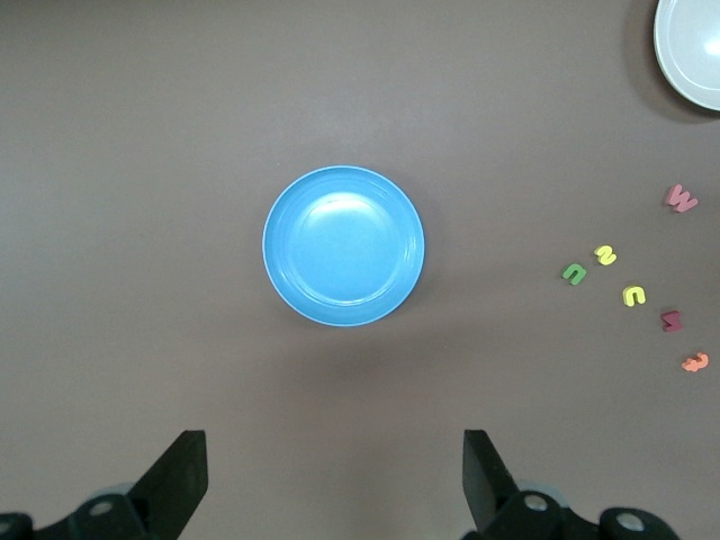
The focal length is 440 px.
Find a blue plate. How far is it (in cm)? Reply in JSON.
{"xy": [343, 242], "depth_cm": 54.8}
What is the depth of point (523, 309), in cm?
56.6
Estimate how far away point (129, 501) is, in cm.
11.0
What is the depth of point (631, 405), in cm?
58.6
